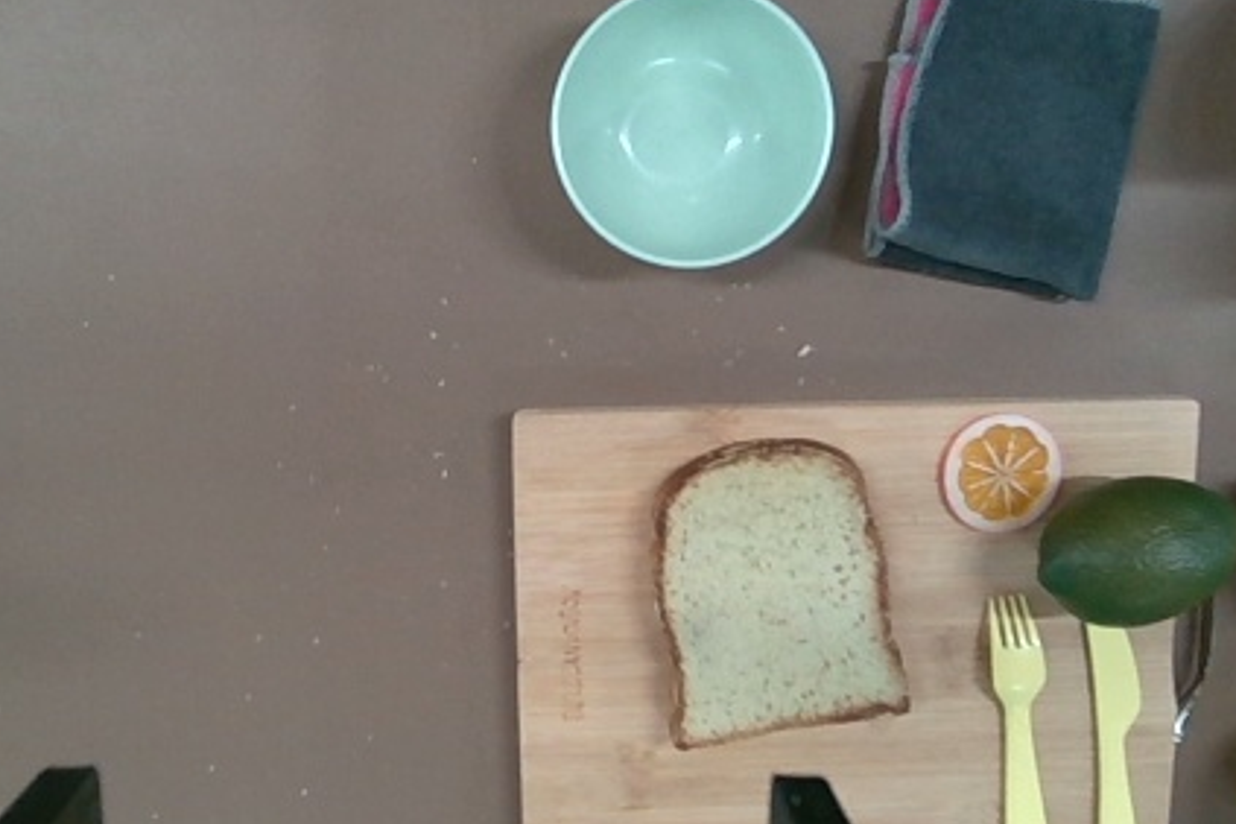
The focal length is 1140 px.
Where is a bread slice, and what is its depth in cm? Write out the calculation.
Position in the image: (769, 559)
Edge pixels: (745, 442), (792, 724)
Span in the image = √((792 - 745)² + (724 - 442)²) = 286 px
Actual span ≈ 14.3 cm
Distance = focal length · actual span / span in the image = 1140 · 14.3 / 286 = 57.0 cm
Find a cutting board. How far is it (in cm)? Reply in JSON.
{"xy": [615, 802], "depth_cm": 57.1}
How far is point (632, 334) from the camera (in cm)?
54.9
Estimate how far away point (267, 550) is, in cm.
56.6
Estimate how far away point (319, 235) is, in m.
0.54
